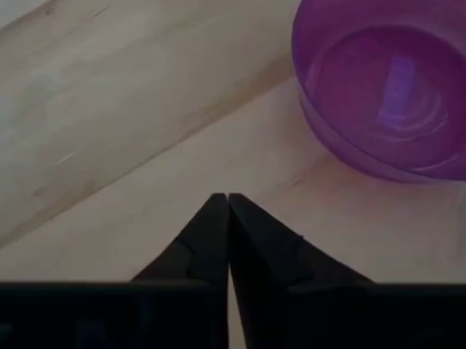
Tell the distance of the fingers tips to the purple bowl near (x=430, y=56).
The purple bowl near (x=430, y=56) is 17.3 centimetres away.
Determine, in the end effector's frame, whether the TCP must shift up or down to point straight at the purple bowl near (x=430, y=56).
The gripper should go up.
